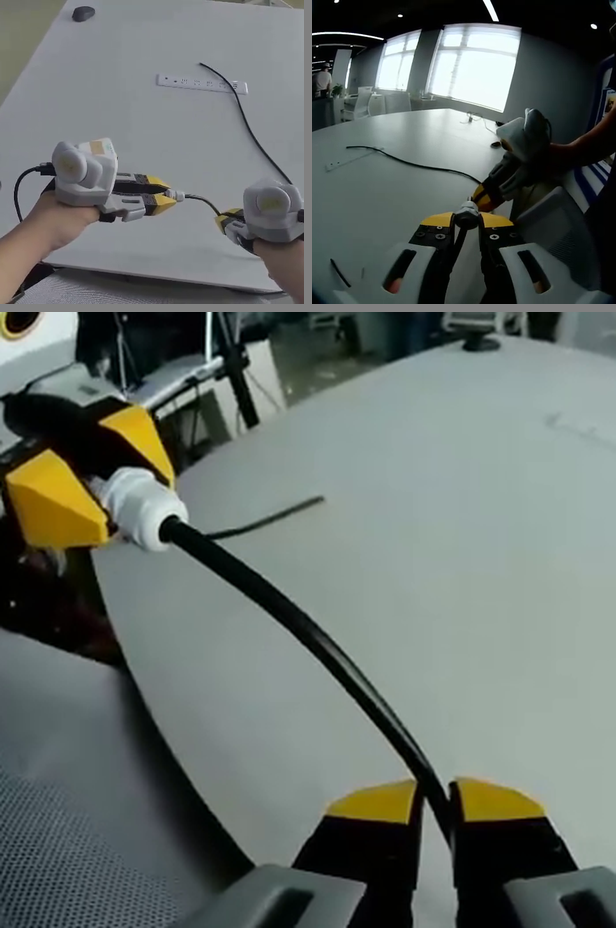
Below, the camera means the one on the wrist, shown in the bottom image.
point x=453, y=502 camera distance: 33 centimeters
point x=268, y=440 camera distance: 56 centimeters
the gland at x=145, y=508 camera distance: 10 centimeters
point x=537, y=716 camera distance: 19 centimeters
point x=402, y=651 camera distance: 25 centimeters
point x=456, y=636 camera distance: 24 centimeters
